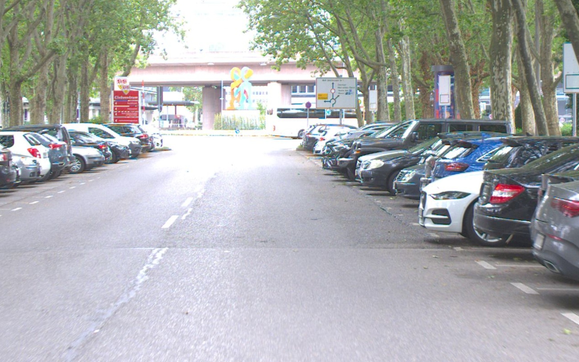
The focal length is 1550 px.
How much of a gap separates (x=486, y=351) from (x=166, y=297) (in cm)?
395

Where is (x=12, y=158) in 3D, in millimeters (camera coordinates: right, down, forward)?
(-6298, -497, 35280)

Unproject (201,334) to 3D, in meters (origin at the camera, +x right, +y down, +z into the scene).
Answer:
(-0.64, 1.11, 11.35)

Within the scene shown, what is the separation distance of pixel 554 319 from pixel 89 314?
12.3 ft

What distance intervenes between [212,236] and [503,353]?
11454mm

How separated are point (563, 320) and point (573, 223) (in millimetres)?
928

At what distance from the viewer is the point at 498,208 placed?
18.0 m

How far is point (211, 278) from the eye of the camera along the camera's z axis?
1573cm

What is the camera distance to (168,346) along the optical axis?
423 inches

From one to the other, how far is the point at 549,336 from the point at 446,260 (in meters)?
6.63

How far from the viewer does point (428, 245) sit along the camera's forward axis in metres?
20.2

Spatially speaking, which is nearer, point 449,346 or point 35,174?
point 449,346

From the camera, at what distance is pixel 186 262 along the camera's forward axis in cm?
1748

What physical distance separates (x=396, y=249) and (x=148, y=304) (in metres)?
6.90

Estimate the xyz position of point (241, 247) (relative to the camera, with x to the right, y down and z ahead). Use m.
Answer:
(-0.60, 0.84, 19.70)

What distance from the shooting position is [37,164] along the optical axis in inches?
1587

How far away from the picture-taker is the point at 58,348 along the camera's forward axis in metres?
10.7

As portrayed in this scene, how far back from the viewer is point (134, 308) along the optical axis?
12983 mm

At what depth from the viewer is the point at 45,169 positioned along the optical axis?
40624 millimetres
